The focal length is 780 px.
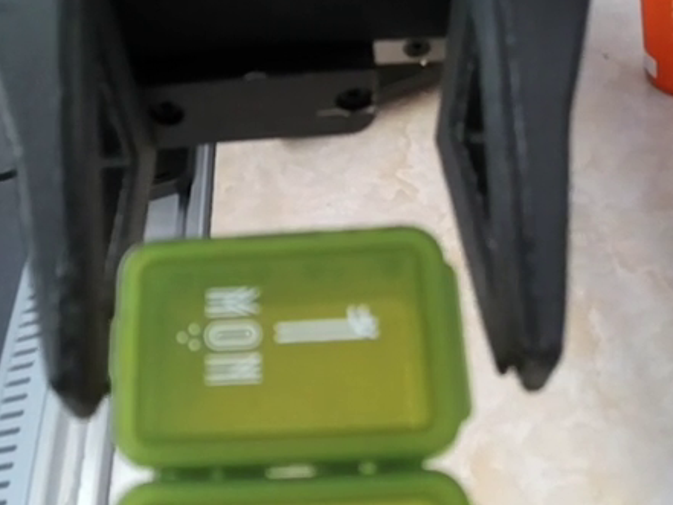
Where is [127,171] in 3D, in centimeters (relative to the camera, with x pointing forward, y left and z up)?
(14.1, 3.9, 1.5)

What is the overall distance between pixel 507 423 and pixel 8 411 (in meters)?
0.270

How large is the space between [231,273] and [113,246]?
4.1 cm

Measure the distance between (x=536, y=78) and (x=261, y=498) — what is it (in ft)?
0.216

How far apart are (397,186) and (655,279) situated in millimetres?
152

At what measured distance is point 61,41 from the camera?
0.342 ft

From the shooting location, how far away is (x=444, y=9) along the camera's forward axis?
150 mm

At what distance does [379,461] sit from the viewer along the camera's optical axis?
0.276 ft

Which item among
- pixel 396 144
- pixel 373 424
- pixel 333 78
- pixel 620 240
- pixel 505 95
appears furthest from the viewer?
pixel 396 144

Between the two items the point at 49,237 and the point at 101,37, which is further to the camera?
the point at 101,37

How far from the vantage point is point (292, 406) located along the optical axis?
85 millimetres

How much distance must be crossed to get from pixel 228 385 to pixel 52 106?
0.047 metres

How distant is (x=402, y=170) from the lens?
17.39 inches

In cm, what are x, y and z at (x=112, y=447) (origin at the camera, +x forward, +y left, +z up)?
(37.2, 11.1, -9.8)

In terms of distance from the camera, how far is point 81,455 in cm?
37.3

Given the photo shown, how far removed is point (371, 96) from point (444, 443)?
3.64 inches

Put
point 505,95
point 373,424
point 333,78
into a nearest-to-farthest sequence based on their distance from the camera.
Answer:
point 373,424 → point 505,95 → point 333,78

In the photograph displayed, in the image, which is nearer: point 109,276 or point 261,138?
point 109,276

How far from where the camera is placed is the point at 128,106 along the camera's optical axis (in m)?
0.140

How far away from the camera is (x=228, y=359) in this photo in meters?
0.087

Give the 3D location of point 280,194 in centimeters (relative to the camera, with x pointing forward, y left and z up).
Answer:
(46.1, 3.3, 3.4)

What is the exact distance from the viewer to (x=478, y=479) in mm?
310

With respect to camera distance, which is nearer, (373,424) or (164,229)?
(373,424)
